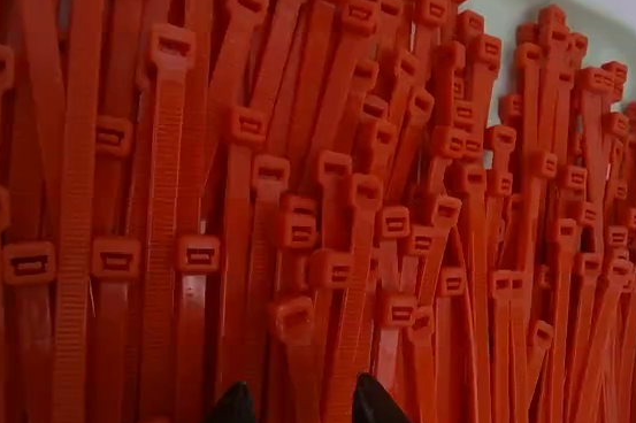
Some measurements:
Input: How far ahead along the tool axis is the strap located at column 170, row 44 from the TCP?
A) 0.8 inches
B) 1.3 inches
Output: B) 1.3 inches
Input: Which way and how far, horizontally and vertically, to line the fingers up with the strap located at column 170, row 44?
A) right by 1.1 inches, up by 2.7 inches
B) right by 1.1 inches, down by 2.7 inches
C) left by 1.1 inches, up by 2.7 inches
D) left by 1.1 inches, down by 2.7 inches
Output: C) left by 1.1 inches, up by 2.7 inches
